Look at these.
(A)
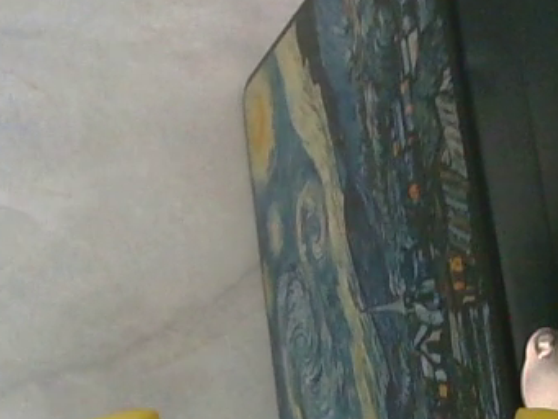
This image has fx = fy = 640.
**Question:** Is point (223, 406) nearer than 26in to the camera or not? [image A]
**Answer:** Yes.

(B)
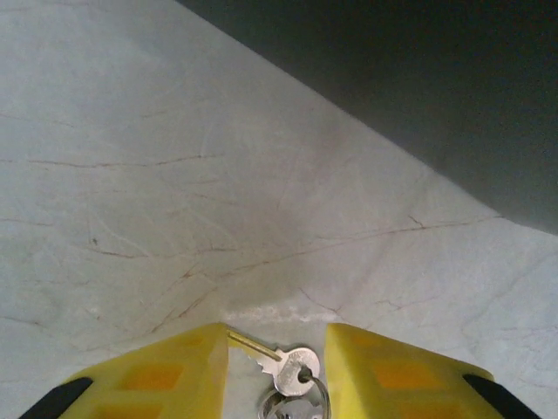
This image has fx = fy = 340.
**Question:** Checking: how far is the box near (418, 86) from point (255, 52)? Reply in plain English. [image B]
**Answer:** It's about 1.8in.

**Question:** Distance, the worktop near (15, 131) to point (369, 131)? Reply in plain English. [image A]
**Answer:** I get 6.8in.

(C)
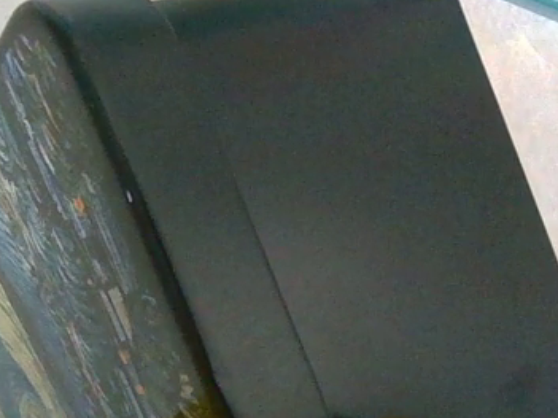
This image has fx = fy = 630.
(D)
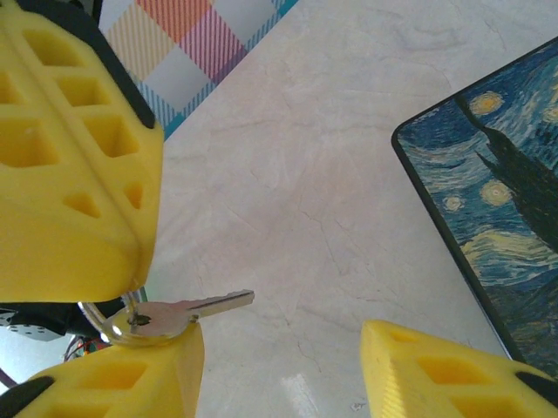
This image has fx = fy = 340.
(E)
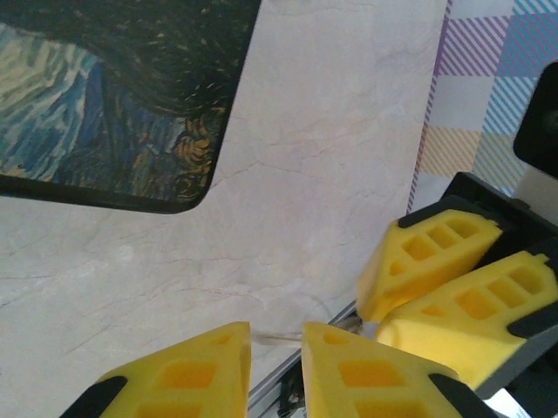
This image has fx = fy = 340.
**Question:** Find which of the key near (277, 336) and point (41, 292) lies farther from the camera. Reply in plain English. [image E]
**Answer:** The key near (277, 336).

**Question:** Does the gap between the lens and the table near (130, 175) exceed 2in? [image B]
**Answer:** Yes.

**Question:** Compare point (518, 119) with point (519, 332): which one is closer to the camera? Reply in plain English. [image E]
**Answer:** I'd say point (519, 332).

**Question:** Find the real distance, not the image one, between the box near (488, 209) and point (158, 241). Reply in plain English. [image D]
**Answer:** Straight line: 16.4in.

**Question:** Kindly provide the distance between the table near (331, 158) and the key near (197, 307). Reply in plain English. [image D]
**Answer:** Around 12.2in.

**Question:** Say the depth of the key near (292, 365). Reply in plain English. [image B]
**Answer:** Estimated at 4.4in.

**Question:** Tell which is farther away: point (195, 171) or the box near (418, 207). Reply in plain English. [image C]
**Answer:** The box near (418, 207) lies farther out.

